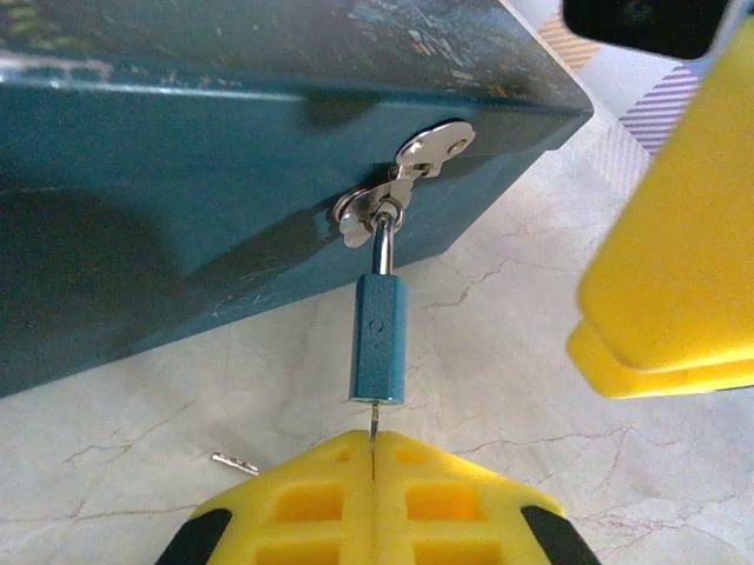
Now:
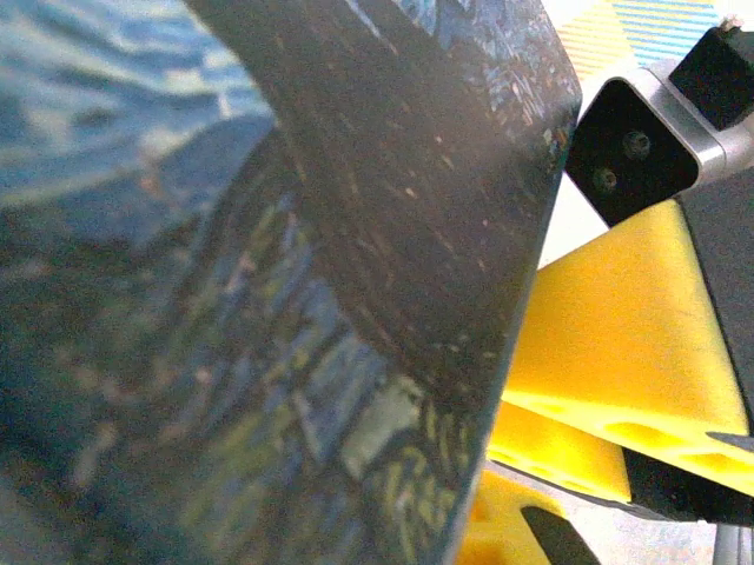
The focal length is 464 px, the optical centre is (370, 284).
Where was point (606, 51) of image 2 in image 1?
hidden
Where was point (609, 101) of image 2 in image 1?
moved
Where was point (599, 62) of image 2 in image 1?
hidden
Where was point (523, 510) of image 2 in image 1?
on the gripper
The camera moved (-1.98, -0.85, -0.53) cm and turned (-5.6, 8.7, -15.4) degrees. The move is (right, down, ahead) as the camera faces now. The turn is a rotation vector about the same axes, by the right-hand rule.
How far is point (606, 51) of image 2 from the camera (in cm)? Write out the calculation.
Match in image 1: hidden, so can't triangulate
Depth ~ 61.2 cm
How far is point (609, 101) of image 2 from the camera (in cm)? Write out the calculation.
Match in image 1: it moved, so can't triangulate
Depth ~ 14.6 cm
